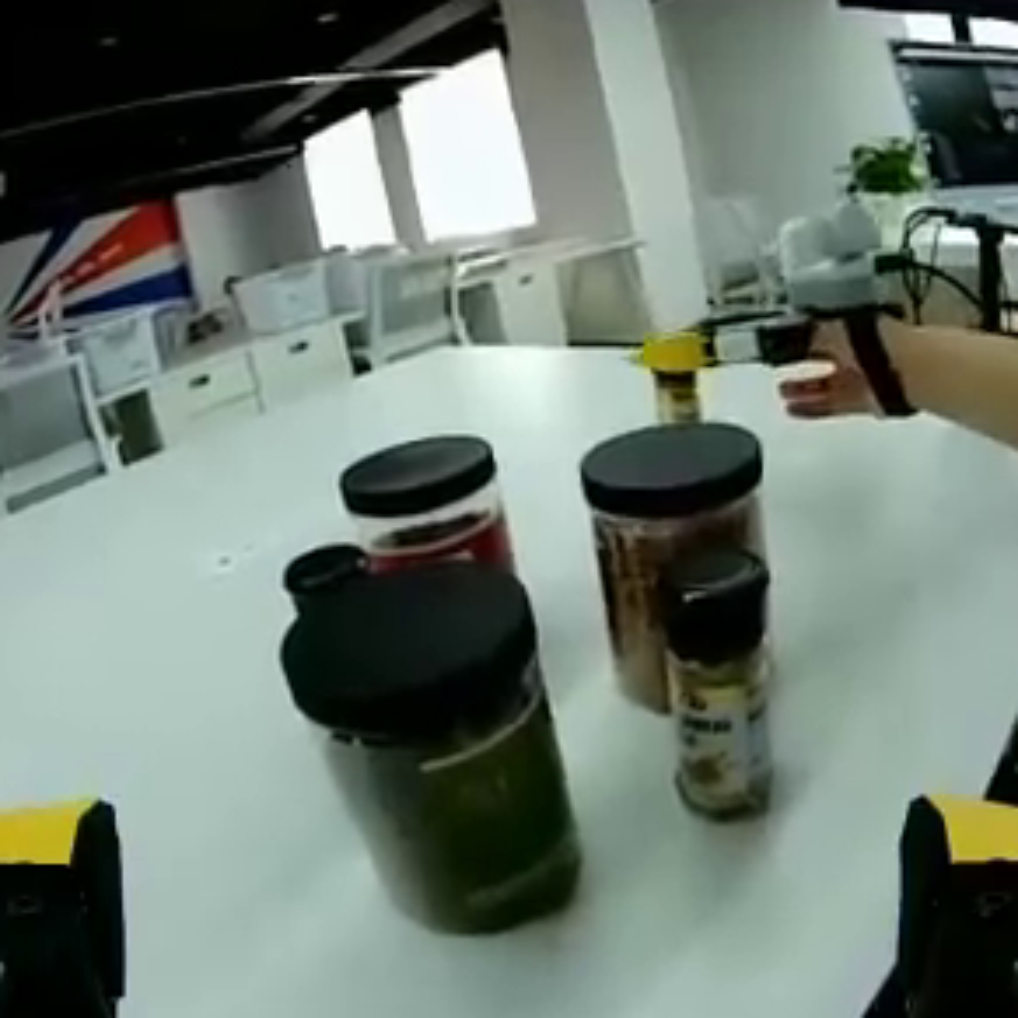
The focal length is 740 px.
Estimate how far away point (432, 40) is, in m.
5.107
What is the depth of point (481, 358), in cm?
131.1
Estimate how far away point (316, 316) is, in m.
2.811
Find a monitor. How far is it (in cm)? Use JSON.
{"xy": [991, 113], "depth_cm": 81.0}
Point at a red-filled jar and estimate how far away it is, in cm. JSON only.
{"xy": [425, 498], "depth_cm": 35.9}
